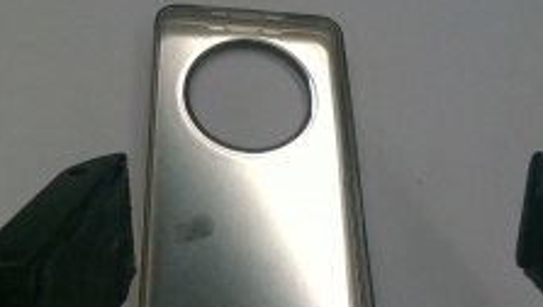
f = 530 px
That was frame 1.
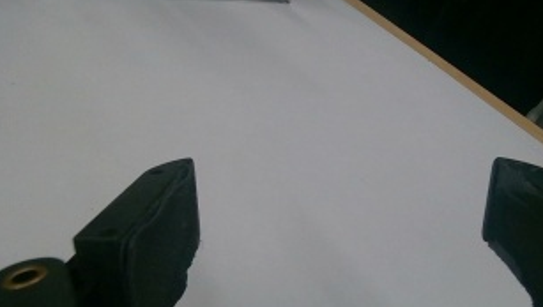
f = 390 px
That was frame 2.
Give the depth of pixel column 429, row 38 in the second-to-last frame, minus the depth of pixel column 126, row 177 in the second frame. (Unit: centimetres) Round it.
5
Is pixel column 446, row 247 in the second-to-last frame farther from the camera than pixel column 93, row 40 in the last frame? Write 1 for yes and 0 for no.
0
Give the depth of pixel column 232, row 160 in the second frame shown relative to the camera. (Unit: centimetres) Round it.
23
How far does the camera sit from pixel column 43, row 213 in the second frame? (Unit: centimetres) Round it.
17
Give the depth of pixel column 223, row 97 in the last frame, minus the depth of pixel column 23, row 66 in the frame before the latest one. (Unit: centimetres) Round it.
6
